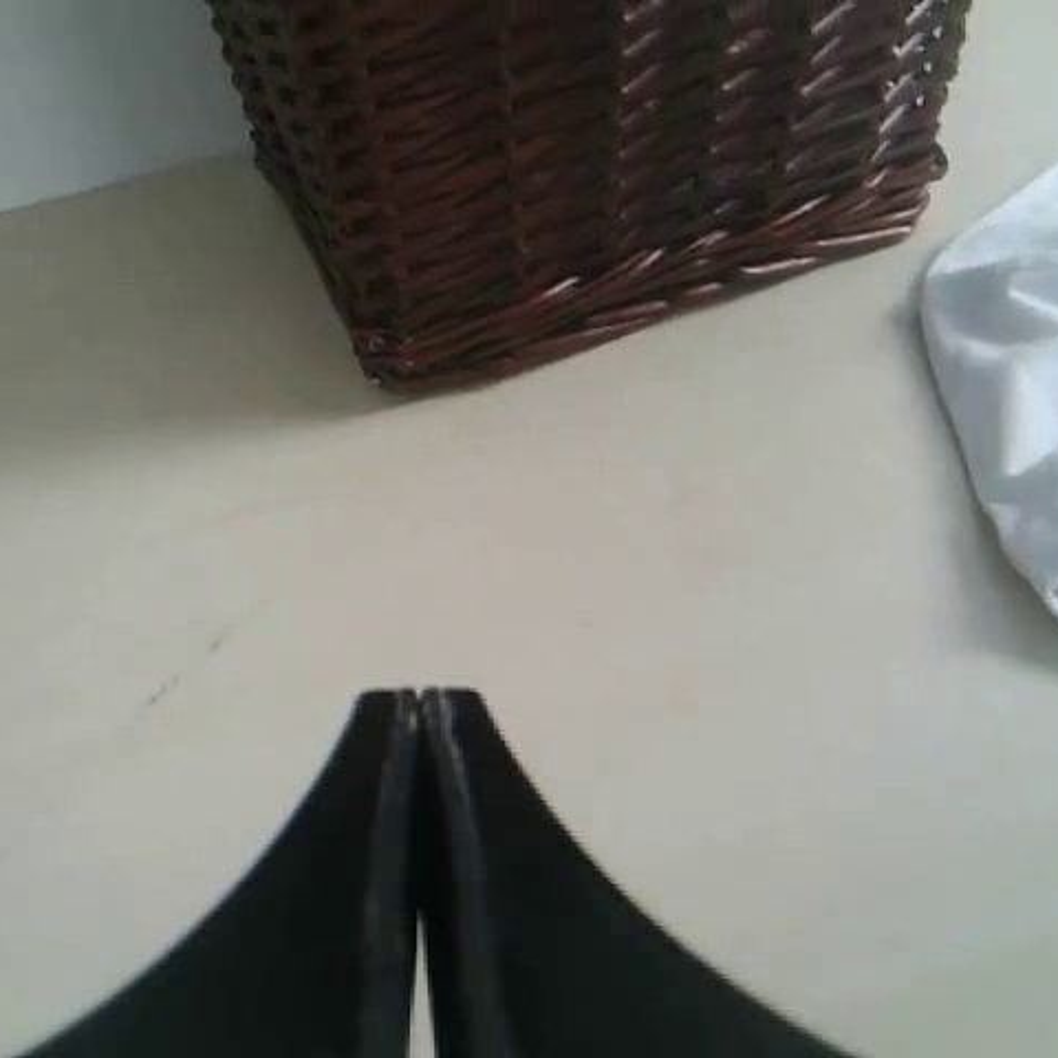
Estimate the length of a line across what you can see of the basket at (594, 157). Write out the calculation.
Actual size ~ 30.1 cm
Edges: (281, 197), (929, 197)
Apparent size = 929 - 281 = 648 px
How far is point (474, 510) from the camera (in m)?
0.418
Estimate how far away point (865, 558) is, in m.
0.381
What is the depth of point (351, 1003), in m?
0.063
